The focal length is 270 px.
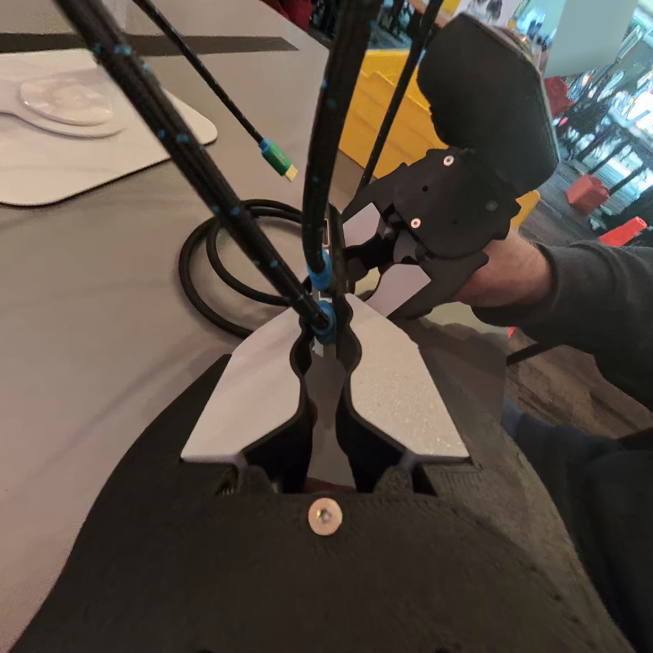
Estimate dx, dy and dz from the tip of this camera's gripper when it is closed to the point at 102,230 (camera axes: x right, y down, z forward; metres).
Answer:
(-0.171, -0.063, 0.066)

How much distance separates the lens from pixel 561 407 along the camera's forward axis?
1.41 meters

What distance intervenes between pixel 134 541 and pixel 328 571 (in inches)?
1.39

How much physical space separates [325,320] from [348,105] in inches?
2.54

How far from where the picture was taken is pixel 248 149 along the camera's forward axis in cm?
33.1

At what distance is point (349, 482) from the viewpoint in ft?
0.60

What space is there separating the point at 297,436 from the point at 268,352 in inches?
1.27

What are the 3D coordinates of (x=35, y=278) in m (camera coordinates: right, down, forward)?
(-0.186, -0.031, 0.175)

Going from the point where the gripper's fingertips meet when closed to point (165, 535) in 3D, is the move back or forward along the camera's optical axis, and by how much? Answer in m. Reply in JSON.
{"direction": "back", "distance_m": 0.096}

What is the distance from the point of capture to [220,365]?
0.09m

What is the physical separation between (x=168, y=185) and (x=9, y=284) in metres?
0.14

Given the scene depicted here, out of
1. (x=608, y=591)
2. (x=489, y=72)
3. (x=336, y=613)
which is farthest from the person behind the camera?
(x=608, y=591)

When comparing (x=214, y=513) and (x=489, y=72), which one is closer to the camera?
(x=214, y=513)

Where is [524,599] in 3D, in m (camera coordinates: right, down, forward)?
(0.029, 0.040, 0.040)

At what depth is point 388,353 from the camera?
0.09 metres

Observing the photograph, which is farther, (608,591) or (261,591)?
(608,591)

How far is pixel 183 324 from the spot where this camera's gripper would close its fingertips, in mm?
116

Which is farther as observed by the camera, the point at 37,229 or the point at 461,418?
the point at 37,229

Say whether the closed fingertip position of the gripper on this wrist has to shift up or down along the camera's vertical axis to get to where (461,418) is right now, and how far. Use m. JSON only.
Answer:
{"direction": "down", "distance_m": 0.034}

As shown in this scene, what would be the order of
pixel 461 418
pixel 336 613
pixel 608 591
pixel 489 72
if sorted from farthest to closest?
pixel 608 591 > pixel 489 72 > pixel 461 418 > pixel 336 613

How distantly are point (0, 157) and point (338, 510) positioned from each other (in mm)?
329

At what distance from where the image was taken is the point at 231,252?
0.24 m

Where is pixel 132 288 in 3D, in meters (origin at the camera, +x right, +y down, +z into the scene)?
(-0.138, -0.027, 0.195)

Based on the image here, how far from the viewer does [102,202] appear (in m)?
0.22

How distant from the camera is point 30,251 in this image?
183mm

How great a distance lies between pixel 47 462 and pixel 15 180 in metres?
0.20

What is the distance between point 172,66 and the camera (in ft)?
1.18
